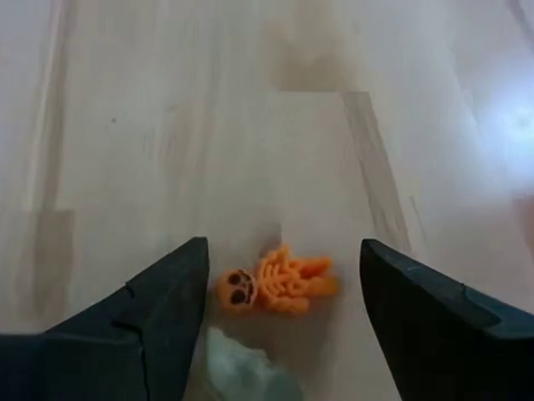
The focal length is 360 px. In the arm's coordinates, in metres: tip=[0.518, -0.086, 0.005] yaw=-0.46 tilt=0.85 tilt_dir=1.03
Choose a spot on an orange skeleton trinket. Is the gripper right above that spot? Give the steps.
Orange skeleton trinket: at (273, 281)
Where the gripper would land: (292, 259)
Error right in the image ≈ -0.006 m
Error up in the image ≈ -0.008 m
Image right, in the arm's axes = (cos(yaw), sin(yaw)) = (cos(-0.46), sin(-0.46)) = (0.896, -0.444)
Image up, in the arm's axes = (-sin(yaw), cos(yaw)) = (0.444, 0.896)
Move = error right × image right + error up × image up = -0.006 × (0.896, -0.444) + (-0.008) × (0.444, 0.896) = (-0.009, -0.005) m
Goal = tip + move = (0.518, -0.086) + (-0.009, -0.005) = (0.509, -0.091) m
Distance to move = √((-0.009)² + (-0.005)²) = 0.010 m
Lined up (within 0.02 m)? 0.010 < 0.02, so yes
